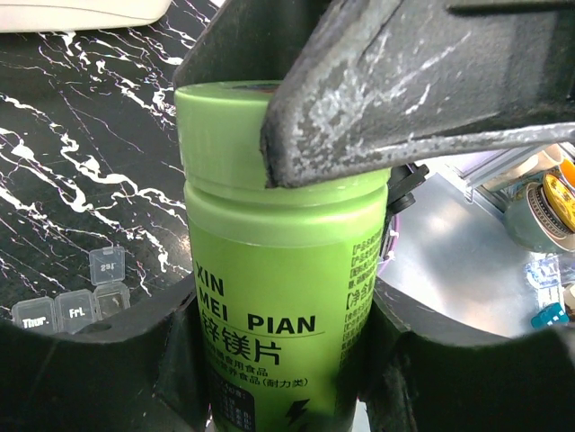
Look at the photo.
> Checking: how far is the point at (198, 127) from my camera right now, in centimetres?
6.7
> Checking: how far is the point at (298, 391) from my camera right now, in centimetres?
8.9
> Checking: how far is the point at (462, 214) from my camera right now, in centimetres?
68.5
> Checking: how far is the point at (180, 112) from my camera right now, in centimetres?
7.2
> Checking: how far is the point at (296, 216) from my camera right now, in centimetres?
6.9
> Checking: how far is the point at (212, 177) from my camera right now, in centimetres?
6.9
